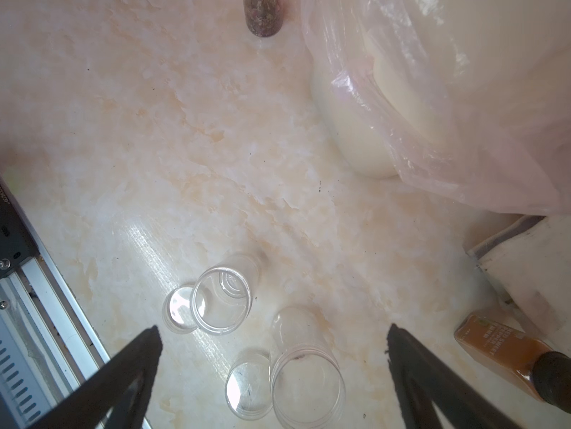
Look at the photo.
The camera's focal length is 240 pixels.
* **wrist-cam gripper alignment to the amber jar @ (554, 379) (cm):** 24.8 to the right, 13.4 down
* **the amber jar @ (554, 379) forward distance from tips along the gripper's pointing direction (cm):** 6.6
